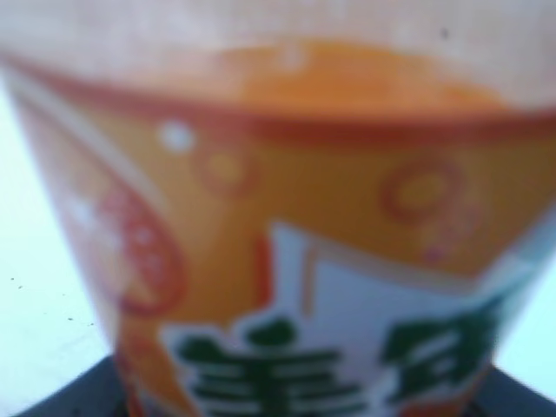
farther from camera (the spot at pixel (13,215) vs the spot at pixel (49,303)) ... spot at pixel (13,215)
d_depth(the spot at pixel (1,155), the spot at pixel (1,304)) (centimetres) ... 8
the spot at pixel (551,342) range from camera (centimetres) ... 18
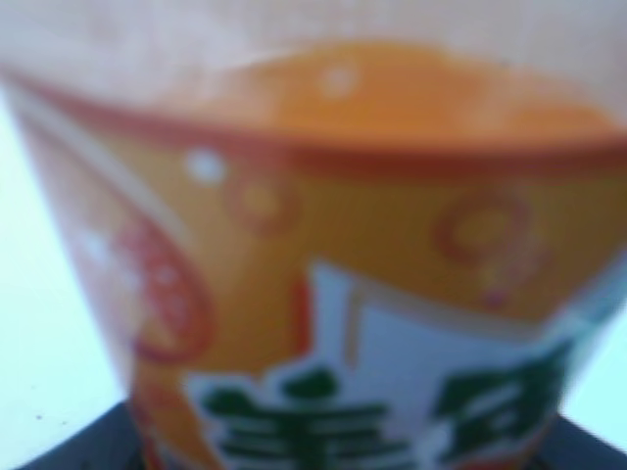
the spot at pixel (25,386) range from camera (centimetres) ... 20
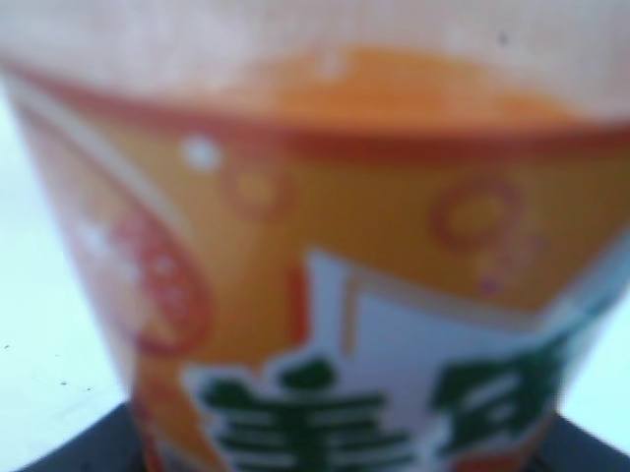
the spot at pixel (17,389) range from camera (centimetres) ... 19
